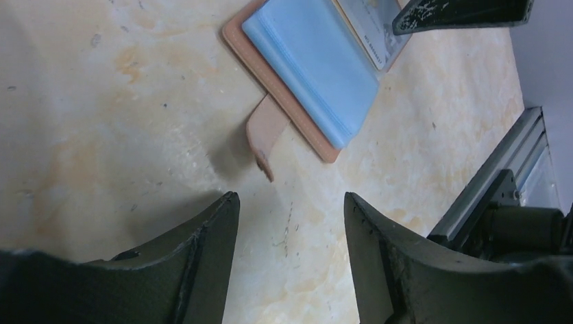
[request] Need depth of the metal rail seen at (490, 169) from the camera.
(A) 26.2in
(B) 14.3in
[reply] B
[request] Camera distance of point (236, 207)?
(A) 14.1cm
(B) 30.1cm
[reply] A
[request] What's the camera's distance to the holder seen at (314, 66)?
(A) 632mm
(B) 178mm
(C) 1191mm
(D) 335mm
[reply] B
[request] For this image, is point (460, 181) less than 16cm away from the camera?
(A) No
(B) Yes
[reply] A
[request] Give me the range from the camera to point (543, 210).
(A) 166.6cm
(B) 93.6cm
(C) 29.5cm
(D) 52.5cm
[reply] C
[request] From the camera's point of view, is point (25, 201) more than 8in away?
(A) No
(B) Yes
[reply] A
